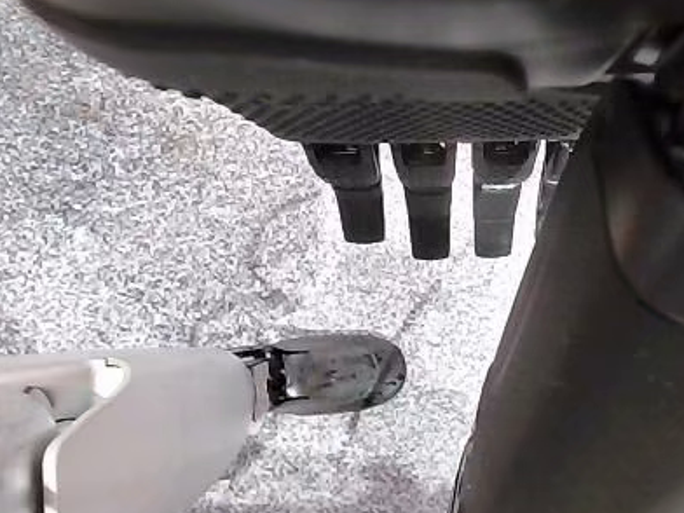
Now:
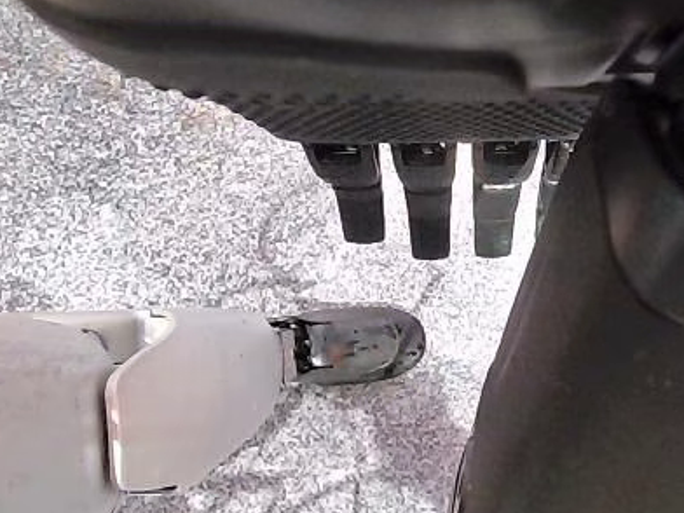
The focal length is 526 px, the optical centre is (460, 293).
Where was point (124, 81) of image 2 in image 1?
[107, 99]
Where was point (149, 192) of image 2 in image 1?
[125, 215]
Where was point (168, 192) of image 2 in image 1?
[145, 216]
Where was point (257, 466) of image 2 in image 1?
[227, 500]
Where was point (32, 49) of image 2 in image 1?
[10, 69]
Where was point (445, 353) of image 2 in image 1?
[427, 382]
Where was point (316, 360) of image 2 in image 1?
[291, 390]
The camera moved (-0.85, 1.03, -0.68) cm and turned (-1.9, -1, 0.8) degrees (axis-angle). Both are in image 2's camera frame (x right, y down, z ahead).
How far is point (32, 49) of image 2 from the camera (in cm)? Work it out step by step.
Match in image 1: (10, 69)
Lens distortion: small
Corrected for the turn = (10, 69) rotated by (1.9, 1, -0.8) degrees = (16, 58)
Shift in x = 16 - 32 = -16 px
Pixels from centre = 16 - 460 = -444 px
Depth = (focal length * move right - pixels from centre * move ahead) / shift = (526 * (-0.85) - (-444) * (-0.68)) / (-16) = (-447.1 - 301.92) / (-16) = -749.02 / (-16) = 46.8 cm
